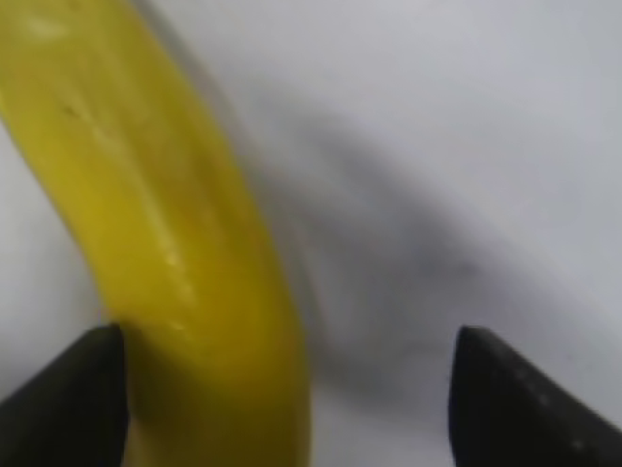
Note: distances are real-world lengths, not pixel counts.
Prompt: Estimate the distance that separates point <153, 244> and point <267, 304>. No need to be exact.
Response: 1 inch

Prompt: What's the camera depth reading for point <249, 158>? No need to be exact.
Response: 6 inches

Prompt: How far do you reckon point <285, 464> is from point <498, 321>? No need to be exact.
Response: 3 inches

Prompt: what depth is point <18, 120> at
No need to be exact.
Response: 4 inches

